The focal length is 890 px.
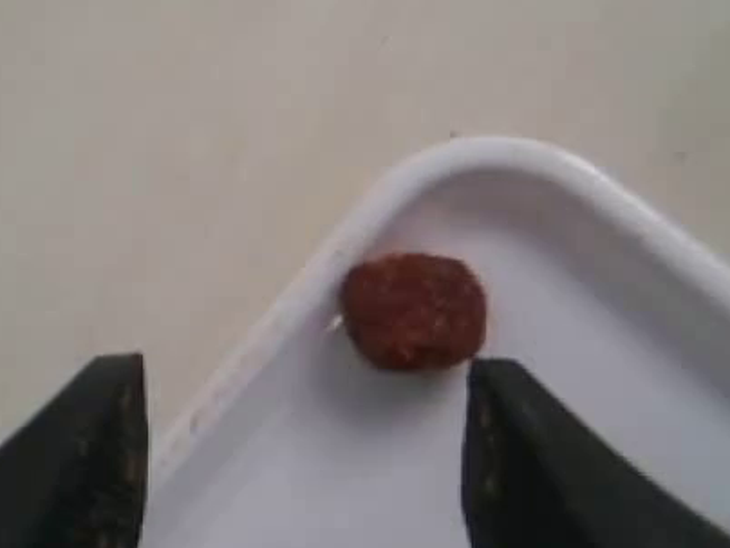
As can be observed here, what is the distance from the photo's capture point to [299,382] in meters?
0.189

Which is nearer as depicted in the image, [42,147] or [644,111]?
[644,111]

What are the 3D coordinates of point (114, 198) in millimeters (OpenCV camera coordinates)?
(-57, -17, 200)

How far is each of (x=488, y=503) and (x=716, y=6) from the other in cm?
10.7

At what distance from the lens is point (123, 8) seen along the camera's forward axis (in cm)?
19.8

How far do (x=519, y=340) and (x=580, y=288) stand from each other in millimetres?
15

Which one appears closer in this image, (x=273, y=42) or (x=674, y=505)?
(x=674, y=505)

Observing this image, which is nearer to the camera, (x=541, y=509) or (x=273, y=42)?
(x=541, y=509)

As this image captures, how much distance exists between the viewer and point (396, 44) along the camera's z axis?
18.2cm

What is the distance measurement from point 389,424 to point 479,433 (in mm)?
74

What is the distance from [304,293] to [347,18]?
0.192 ft

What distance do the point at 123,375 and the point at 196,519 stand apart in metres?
0.099

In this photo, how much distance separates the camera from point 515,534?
0.330ft

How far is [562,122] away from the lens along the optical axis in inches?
6.83

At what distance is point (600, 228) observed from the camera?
0.559 ft

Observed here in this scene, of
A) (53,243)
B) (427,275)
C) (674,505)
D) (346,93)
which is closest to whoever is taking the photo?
(674,505)

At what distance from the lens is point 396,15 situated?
0.595ft

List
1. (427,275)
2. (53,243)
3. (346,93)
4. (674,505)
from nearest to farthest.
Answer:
(674,505) < (427,275) < (346,93) < (53,243)

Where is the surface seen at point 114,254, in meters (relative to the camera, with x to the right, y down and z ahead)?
(-0.057, -0.004, 0.201)

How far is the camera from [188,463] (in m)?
0.195

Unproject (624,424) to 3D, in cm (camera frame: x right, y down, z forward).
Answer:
(4.8, 2.7, 17.3)

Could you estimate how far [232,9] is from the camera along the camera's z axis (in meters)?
0.191
